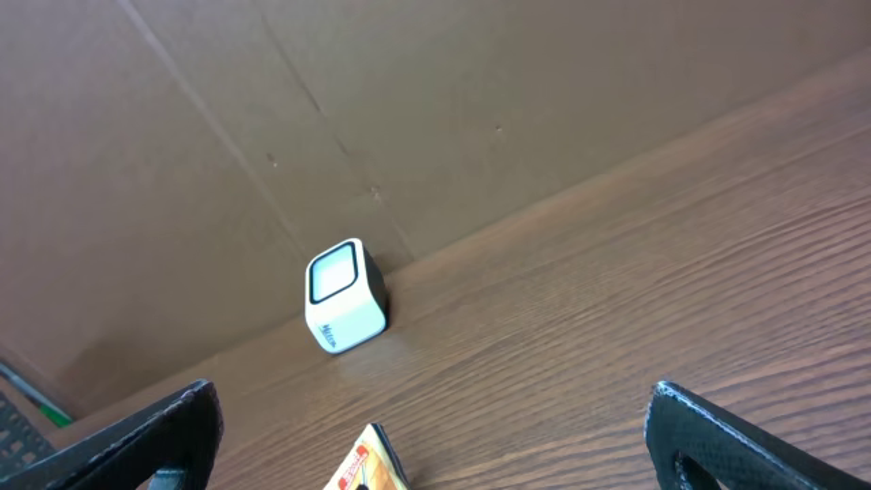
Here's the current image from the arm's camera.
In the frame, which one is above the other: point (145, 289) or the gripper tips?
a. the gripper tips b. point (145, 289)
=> b
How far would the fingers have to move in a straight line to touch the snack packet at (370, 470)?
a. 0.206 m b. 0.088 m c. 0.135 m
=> a
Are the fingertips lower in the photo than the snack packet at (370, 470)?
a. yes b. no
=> b
